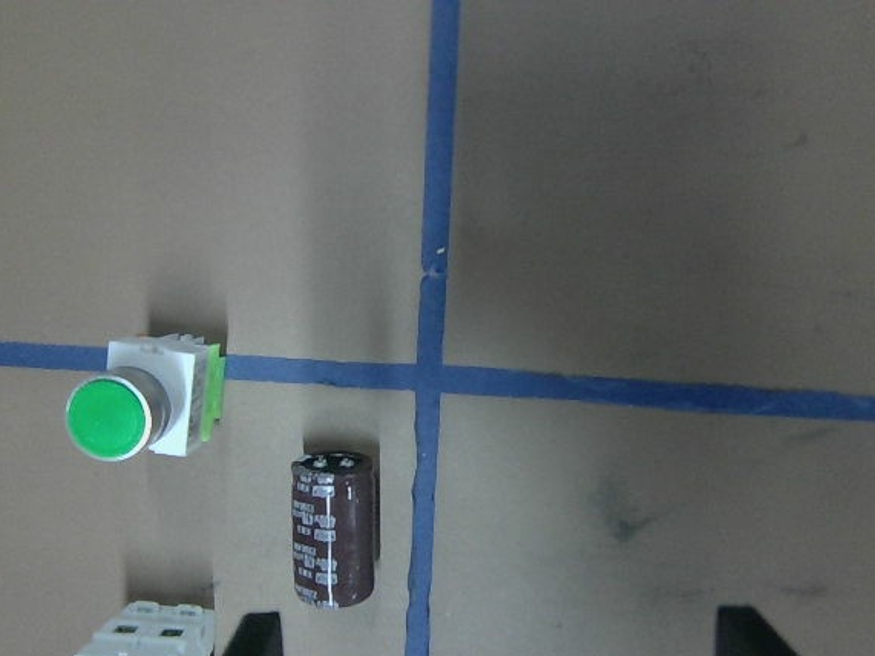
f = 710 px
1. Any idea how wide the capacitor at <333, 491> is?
Approx. 3.0 cm.
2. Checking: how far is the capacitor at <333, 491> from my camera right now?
Approx. 25.1 cm.
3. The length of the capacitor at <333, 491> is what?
Approx. 5.7 cm.
